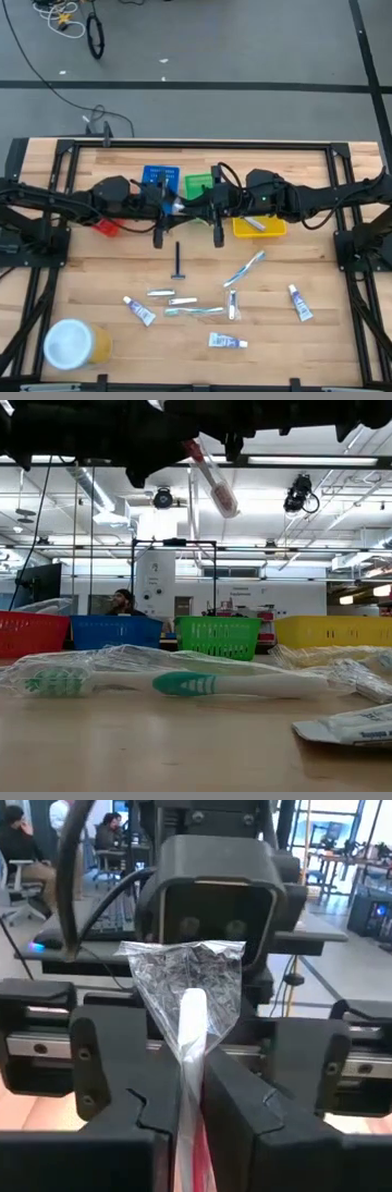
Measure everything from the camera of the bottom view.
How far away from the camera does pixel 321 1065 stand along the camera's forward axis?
0.136m

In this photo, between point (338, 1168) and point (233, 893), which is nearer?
point (338, 1168)

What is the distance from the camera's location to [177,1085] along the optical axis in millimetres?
79

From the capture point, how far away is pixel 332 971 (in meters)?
3.537

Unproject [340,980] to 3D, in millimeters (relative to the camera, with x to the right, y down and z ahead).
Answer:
(1273, -134, 3342)

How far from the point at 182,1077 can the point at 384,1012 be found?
0.103m

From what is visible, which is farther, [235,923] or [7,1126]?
[7,1126]

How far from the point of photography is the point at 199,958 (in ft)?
0.403

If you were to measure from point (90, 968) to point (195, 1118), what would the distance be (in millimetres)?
784

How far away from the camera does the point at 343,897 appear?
5.230 m

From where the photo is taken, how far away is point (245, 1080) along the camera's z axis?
0.266ft

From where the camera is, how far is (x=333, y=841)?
4932mm

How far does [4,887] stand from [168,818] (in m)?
4.764

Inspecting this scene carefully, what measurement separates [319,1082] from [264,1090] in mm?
67

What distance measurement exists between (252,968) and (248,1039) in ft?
0.103

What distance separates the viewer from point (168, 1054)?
97mm

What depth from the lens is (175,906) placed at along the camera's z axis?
143 millimetres

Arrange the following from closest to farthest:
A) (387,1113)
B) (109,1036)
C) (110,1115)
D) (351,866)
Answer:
(110,1115)
(109,1036)
(387,1113)
(351,866)

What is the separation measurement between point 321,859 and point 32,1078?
5259 mm

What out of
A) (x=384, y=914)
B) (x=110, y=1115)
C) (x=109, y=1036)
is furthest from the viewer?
(x=384, y=914)

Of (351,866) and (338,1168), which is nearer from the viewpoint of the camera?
(338,1168)

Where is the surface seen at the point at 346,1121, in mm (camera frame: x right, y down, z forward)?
(205, 172, 513)

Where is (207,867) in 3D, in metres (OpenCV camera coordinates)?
(0.004, -0.048, 0.136)
